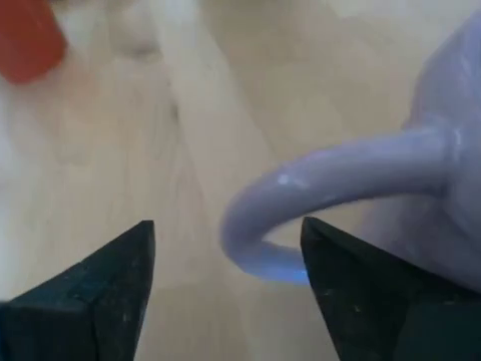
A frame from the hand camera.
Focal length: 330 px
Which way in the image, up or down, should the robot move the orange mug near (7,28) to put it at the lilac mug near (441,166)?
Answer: down
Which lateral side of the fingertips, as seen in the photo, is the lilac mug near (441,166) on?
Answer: right
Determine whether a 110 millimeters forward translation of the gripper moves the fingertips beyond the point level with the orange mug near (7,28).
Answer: No
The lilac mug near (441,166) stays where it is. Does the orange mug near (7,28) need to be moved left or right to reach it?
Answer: right
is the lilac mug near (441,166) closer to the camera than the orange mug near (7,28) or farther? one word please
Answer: closer
